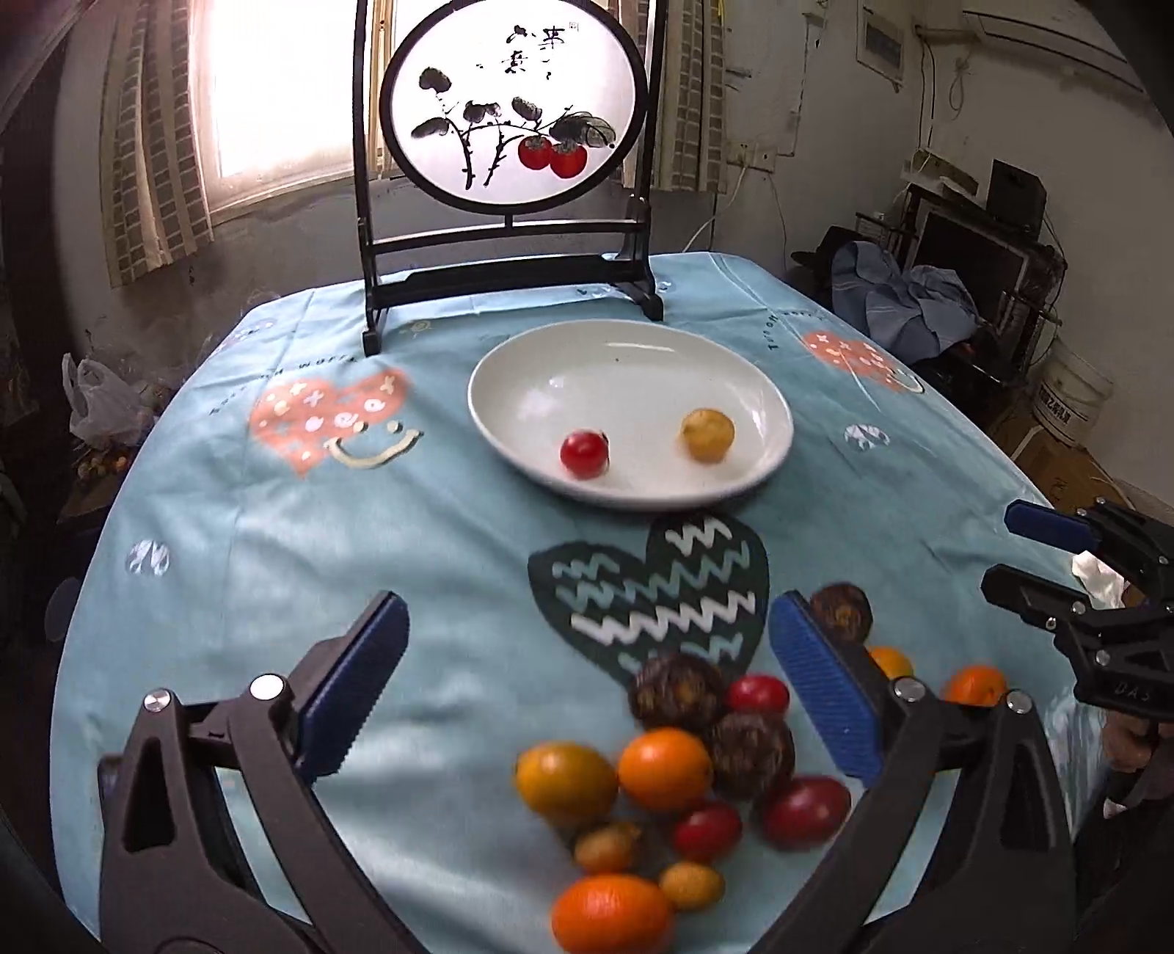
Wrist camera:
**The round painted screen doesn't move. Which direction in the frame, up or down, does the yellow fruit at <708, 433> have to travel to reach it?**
up

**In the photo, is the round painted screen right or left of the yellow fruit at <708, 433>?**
left

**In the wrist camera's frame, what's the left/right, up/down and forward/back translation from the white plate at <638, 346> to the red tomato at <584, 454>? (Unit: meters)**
0.054 to the left / 0.113 down / 0.149 back

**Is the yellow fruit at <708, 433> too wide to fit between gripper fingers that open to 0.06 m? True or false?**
false

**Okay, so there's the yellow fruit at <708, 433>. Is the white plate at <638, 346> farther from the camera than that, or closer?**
farther

